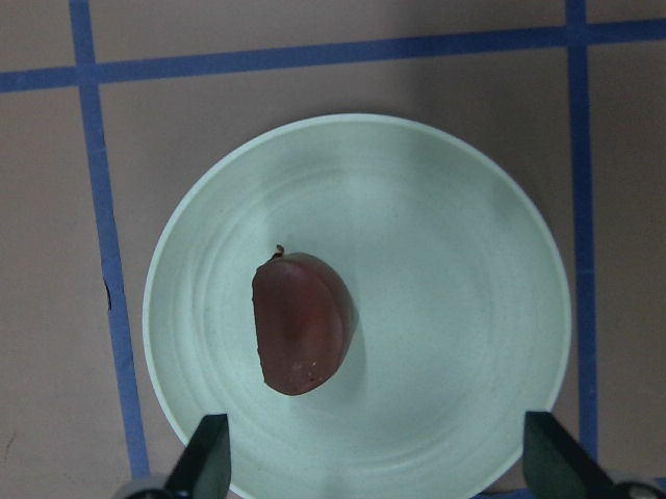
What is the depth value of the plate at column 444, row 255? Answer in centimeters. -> 24.1cm
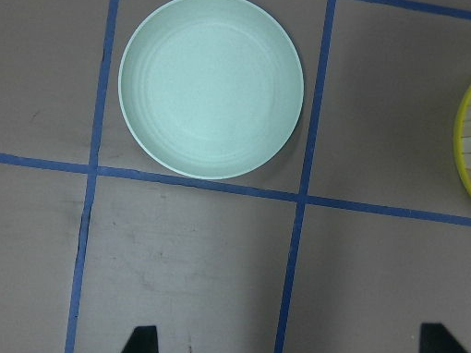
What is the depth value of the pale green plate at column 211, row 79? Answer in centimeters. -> 48.4cm
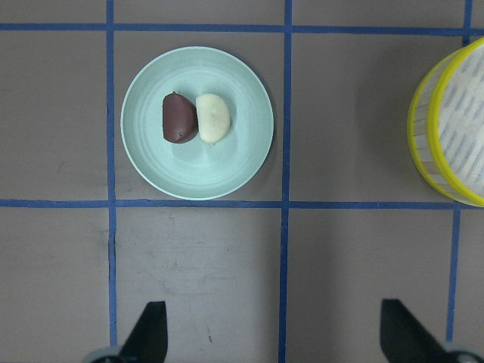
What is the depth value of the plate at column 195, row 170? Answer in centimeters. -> 48.4cm
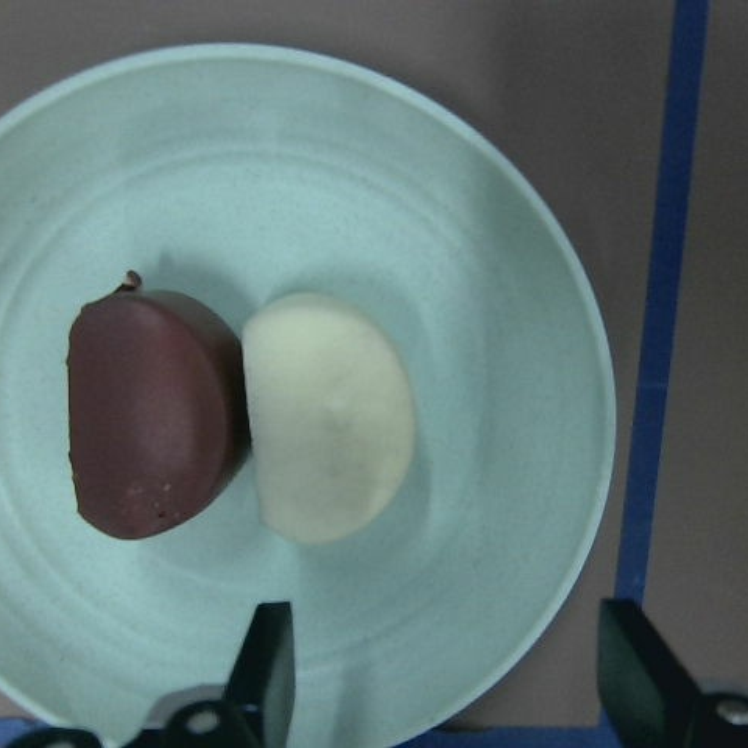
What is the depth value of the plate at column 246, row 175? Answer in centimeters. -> 20.0cm
